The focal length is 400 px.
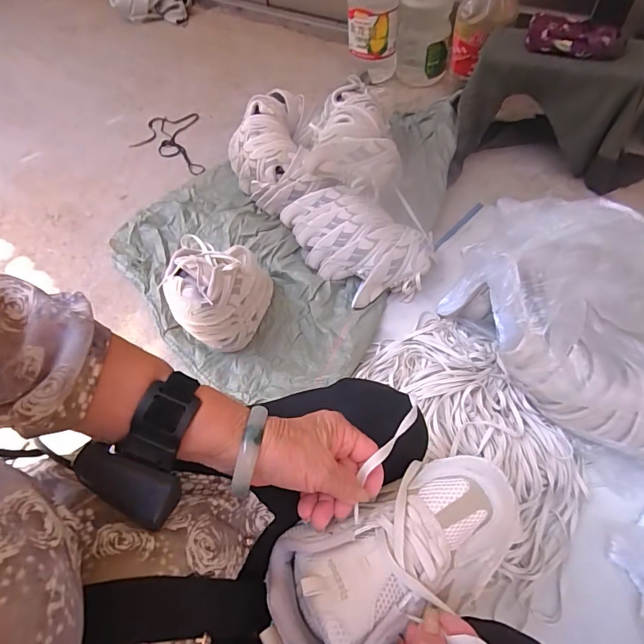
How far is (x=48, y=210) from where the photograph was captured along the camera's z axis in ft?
4.137

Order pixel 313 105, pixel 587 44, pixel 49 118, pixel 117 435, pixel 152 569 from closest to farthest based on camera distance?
1. pixel 152 569
2. pixel 117 435
3. pixel 587 44
4. pixel 313 105
5. pixel 49 118

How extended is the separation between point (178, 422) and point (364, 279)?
655 millimetres

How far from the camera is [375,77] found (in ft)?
4.597

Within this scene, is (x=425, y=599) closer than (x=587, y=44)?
Yes

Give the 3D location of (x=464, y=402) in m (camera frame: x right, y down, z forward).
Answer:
(0.238, 0.135, 0.672)

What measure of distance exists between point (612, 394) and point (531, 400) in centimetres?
12.8

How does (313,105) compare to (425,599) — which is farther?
(313,105)

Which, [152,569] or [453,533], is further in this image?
[453,533]

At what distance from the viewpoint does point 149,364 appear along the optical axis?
28.6 centimetres

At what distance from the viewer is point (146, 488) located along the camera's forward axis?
0.265 m

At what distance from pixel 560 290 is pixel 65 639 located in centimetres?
63.9

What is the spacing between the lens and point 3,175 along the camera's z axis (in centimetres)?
134.1

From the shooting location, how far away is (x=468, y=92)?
100.2 centimetres

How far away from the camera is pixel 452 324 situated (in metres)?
0.792

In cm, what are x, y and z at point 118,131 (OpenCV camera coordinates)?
(-72.8, -68.1, 144.0)

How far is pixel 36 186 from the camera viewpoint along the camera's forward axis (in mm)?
1337

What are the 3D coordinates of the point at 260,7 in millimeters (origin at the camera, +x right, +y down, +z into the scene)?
(-267, -1364, 1745)

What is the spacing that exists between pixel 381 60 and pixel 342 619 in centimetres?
152.8

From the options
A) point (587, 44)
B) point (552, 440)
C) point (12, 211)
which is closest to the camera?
point (552, 440)

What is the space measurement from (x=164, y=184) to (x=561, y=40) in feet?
3.686

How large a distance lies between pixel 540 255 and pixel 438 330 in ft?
0.719

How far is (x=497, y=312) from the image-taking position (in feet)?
2.504
